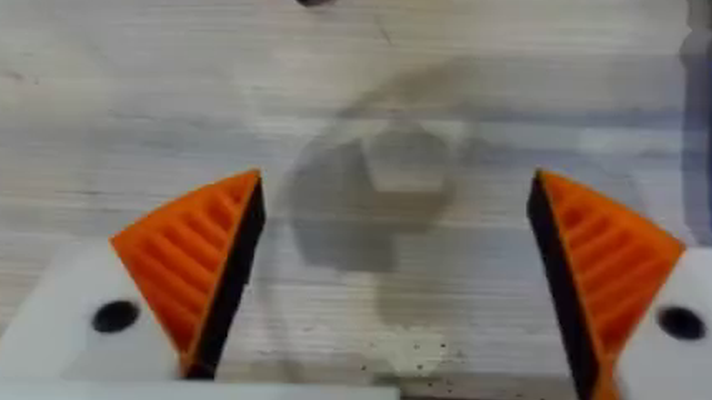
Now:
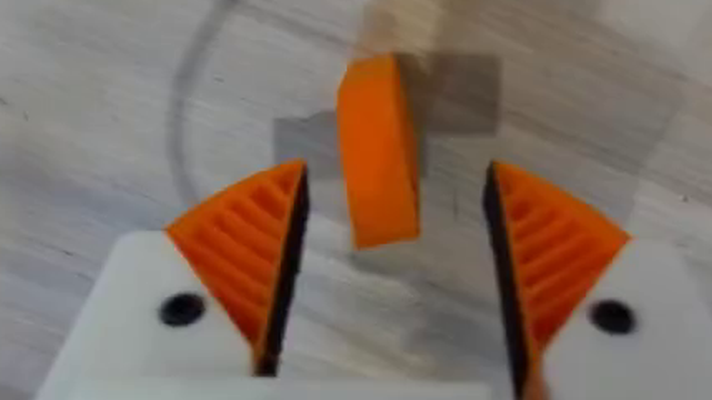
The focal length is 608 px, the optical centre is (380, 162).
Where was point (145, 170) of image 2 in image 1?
[136, 92]
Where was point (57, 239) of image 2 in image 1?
[82, 182]
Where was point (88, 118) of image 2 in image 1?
[83, 65]
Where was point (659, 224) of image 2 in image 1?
out of view
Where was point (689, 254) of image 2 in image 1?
[588, 1]
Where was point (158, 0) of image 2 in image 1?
out of view
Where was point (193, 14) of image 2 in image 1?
out of view
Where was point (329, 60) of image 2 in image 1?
out of view
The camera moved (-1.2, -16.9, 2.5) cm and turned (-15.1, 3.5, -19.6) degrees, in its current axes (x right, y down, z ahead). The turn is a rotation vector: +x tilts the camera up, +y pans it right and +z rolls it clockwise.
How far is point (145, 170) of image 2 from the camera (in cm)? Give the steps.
Match in image 1: (136, 92)
Lens distortion: small
Without the rotation = (136, 92) rotated by (15.1, -3.5, 19.6) degrees = (140, -178)
Parallax in y = -178 - 170 = -348 px
Pixels from centre = -178 - 162 = -340 px
Depth = (focal length * move down - pixels from centre * move ahead) / parallax = (608 * (-16.9) - (-340) * 2.5) / (-348) = (-10275.2 - (-850)) / (-348) = -9425.2 / (-348) = 27.1 cm
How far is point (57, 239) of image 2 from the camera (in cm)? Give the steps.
Match in image 1: (82, 182)
Lens distortion: small
Without the rotation = (82, 182) rotated by (15.1, -3.5, 19.6) degrees = (59, -98)
Parallax in y = -98 - 239 = -337 px
Pixels from centre = -98 - 162 = -260 px
Depth = (focal length * move down - pixels from centre * move ahead) / parallax = (608 * (-16.9) - (-260) * 2.5) / (-337) = (-10275.2 - (-650)) / (-337) = -9625.2 / (-337) = 28.6 cm
